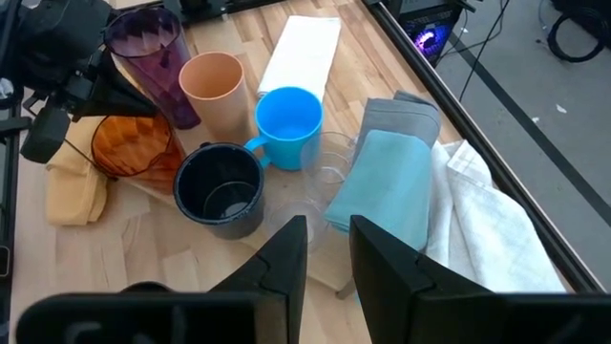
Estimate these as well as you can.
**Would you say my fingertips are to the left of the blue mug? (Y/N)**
N

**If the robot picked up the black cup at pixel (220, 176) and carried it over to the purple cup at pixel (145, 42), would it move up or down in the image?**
up

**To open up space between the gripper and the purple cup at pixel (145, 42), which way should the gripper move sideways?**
right

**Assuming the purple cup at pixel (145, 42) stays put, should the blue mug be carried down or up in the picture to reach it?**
up

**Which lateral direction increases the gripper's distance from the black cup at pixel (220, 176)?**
right

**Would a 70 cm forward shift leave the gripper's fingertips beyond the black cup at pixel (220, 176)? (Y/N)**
Y

